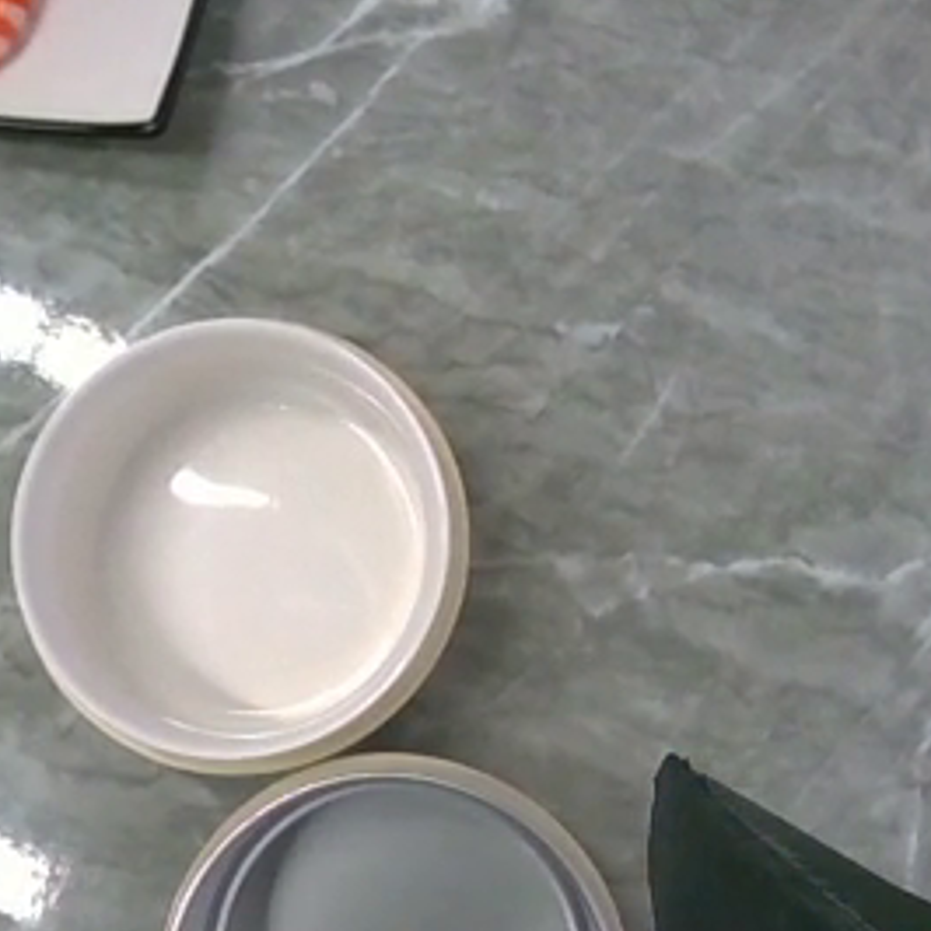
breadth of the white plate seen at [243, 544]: 0.113 m
